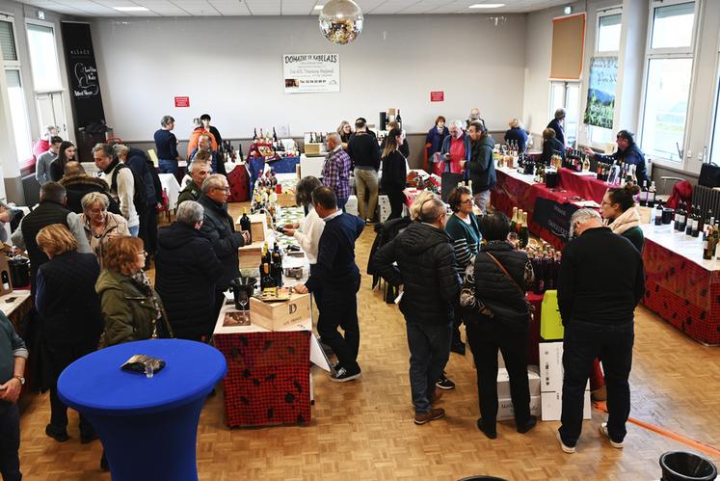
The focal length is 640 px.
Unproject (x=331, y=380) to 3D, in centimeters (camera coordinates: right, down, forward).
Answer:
(-22, 105, 479)

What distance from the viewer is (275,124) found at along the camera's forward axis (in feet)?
43.9

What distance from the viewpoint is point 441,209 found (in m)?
3.80

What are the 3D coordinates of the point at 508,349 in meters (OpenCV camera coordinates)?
(0.87, 0.64, 3.74)

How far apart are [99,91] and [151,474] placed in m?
11.7

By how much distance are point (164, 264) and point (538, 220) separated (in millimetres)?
5768

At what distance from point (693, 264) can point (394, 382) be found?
2.63 m

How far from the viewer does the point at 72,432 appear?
415 cm

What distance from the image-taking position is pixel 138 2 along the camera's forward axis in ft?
31.7

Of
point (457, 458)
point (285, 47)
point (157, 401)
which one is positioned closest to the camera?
point (157, 401)

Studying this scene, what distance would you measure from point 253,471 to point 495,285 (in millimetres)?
1775

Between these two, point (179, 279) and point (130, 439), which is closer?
point (130, 439)

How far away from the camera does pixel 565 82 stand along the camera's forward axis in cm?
1169

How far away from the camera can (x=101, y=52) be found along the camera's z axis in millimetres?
12695

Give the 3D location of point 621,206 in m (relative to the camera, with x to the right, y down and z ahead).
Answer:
(1.84, -0.24, 4.49)

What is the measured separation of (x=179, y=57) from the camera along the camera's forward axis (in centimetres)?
1288

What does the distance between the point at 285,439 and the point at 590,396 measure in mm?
2062

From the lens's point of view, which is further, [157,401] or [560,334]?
[560,334]

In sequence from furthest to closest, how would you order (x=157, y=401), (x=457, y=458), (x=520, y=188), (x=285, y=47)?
(x=285, y=47) → (x=520, y=188) → (x=457, y=458) → (x=157, y=401)

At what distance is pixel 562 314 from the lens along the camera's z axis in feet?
12.0

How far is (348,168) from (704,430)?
510 centimetres

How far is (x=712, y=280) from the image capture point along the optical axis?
4.98 meters

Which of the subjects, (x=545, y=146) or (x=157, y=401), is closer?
(x=157, y=401)
